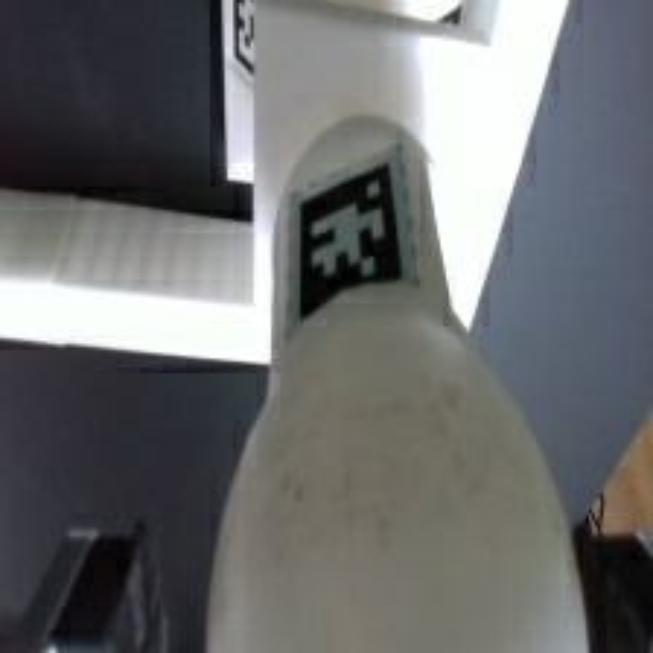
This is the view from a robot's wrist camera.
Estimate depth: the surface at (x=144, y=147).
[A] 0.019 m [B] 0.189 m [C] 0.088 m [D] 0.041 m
[B] 0.189 m
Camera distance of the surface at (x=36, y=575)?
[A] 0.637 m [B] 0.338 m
[B] 0.338 m
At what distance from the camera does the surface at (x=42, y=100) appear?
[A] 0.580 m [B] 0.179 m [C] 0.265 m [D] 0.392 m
[B] 0.179 m
